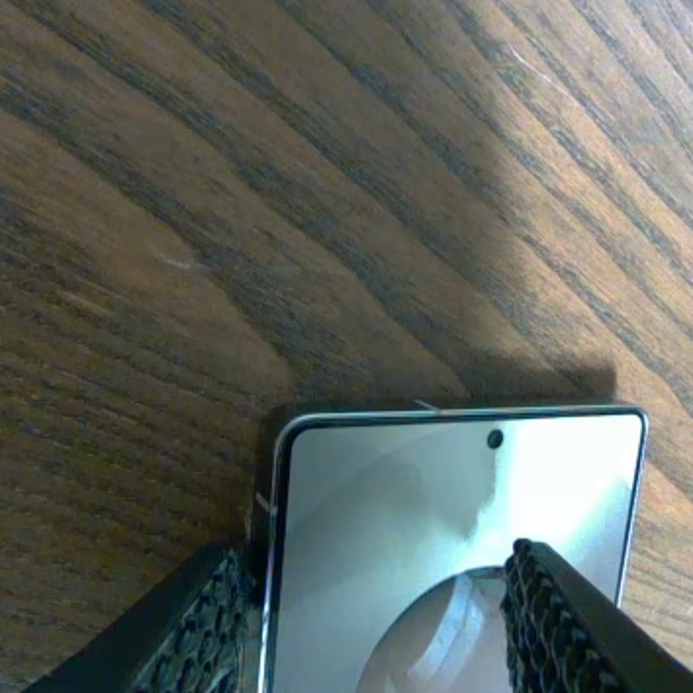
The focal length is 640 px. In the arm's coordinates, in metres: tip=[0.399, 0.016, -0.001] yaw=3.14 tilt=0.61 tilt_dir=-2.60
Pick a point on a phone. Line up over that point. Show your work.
Phone: at (402, 496)
Where the gripper would land: (351, 561)
Offset right in the image: about 0.009 m
Offset up in the image: about 0.010 m
Image right, in the arm's axes = (cos(yaw), sin(yaw)) = (cos(3.14), sin(3.14)) = (-1.000, 0.002)
Image up, in the arm's axes = (-sin(yaw), cos(yaw)) = (-0.002, -1.000)
Move = offset right * image right + offset up * image up = 0.009 * (-1.000, 0.002) + 0.010 * (-0.002, -1.000) = (-0.009, -0.010) m
New position = tip + move = (0.399, 0.016) + (-0.009, -0.010) = (0.390, 0.006) m
Length of the move = sqrt((-0.009)^2 + (-0.010)^2) = 0.013 m
Already lined up (within 0.02 m)? 0.013 < 0.02, so yes
